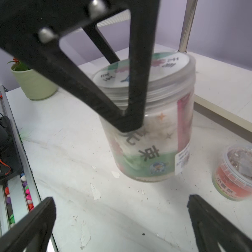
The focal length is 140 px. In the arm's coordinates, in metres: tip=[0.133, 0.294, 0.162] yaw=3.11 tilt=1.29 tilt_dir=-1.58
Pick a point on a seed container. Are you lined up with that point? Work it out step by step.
Seed container: at (153, 139)
Going straight down, the gripper lands at: (128, 246)
Error right in the image ≈ 0.024 m
Error up in the image ≈ 0.033 m
Image right, in the arm's axes = (cos(yaw), sin(yaw)) = (cos(3.11), sin(3.11)) = (-1.000, 0.032)
Image up, in the arm's axes = (-sin(yaw), cos(yaw)) = (-0.032, -1.000)
Move = error right × image right + error up × image up = 0.024 × (-1.000, 0.032) + 0.033 × (-0.032, -1.000) = (-0.025, -0.032) m
New position = tip + move = (0.133, 0.294) + (-0.025, -0.032) = (0.108, 0.262) m
Distance to move = √((-0.025)² + (-0.032)²) = 0.041 m
Lined up (within 0.02 m)? 0.041 ≥ 0.02, so no
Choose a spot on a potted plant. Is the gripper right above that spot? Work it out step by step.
Potted plant: at (32, 80)
Going straight down, the gripper lands at: (128, 246)
Error right in the image ≈ -0.260 m
Error up in the image ≈ 0.331 m
Image right, in the arm's axes = (cos(yaw), sin(yaw)) = (cos(3.11), sin(3.11)) = (-1.000, 0.032)
Image up, in the arm's axes = (-sin(yaw), cos(yaw)) = (-0.032, -1.000)
Move = error right × image right + error up × image up = -0.260 × (-1.000, 0.032) + 0.331 × (-0.032, -1.000) = (0.249, -0.339) m
New position = tip + move = (0.133, 0.294) + (0.249, -0.339) = (0.382, -0.045) m
Distance to move = √(0.249² + (-0.339)²) = 0.421 m
Lined up (within 0.02 m)? 0.421 ≥ 0.02, so no
